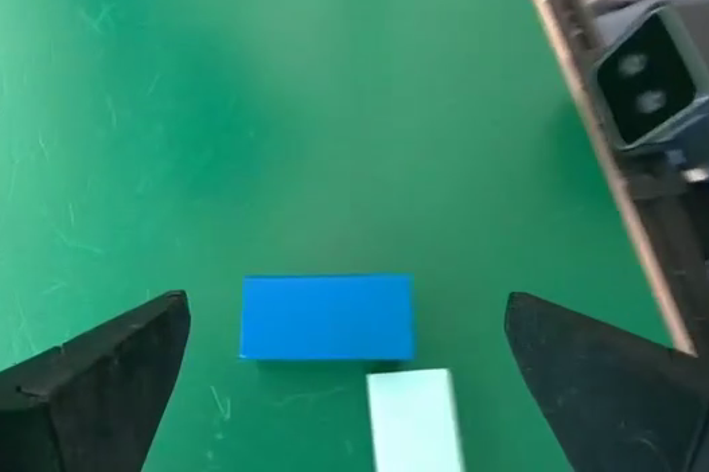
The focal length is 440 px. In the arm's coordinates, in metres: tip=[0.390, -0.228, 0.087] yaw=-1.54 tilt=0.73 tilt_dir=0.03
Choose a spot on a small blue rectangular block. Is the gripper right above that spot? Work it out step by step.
Small blue rectangular block: pixel (327, 318)
Going straight down, the gripper lands at: (342, 332)
Offset right in the image ≈ -0.005 m
Offset up in the image ≈ 0.004 m
Image right, in the arm's axes = (cos(yaw), sin(yaw)) = (cos(-1.54), sin(-1.54)) = (0.031, -1.000)
Image up, in the arm's axes = (-sin(yaw), cos(yaw)) = (1.000, 0.031)
Move = offset right · image right + offset up · image up = -0.005 · (0.031, -1.000) + 0.004 · (1.000, 0.031) = (0.004, 0.005) m
Target = tip + move = (0.390, -0.228) + (0.004, 0.005) = (0.394, -0.223) m
Length of the move = √(0.004² + 0.005²) = 0.006 m
Lined up (within 0.02 m)? 0.006 < 0.02, so yes
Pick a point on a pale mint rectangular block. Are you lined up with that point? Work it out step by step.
Pale mint rectangular block: pixel (416, 418)
Going straight down, the gripper lands at: (342, 332)
Offset right in the image ≈ 0.025 m
Offset up in the image ≈ -0.027 m
Image right, in the arm's axes = (cos(yaw), sin(yaw)) = (cos(-1.54), sin(-1.54)) = (0.031, -1.000)
Image up, in the arm's axes = (-sin(yaw), cos(yaw)) = (1.000, 0.031)
Move = offset right · image right + offset up · image up = 0.025 · (0.031, -1.000) + (-0.027) · (1.000, 0.031) = (-0.026, -0.026) m
Target = tip + move = (0.390, -0.228) + (-0.026, -0.026) = (0.364, -0.254) m
Length of the move = √((-0.026)² + (-0.026)²) = 0.037 m
Lined up (within 0.02 m)? 0.037 ≥ 0.02, so no
